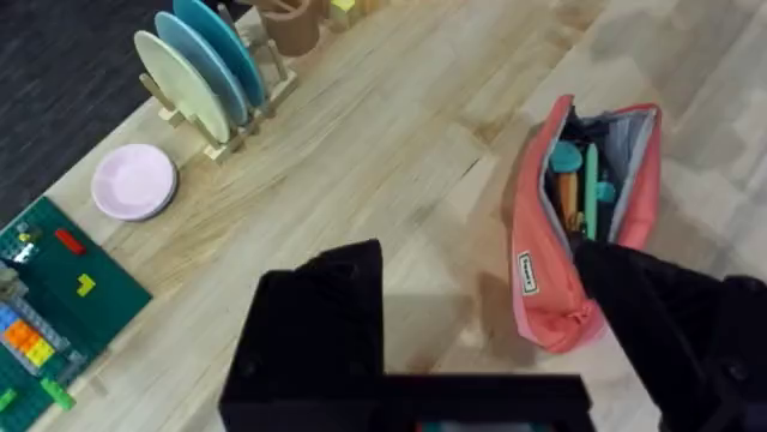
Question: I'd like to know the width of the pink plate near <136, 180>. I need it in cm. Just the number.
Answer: 8.4

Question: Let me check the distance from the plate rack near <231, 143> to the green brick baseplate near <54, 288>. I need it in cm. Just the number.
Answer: 21.4

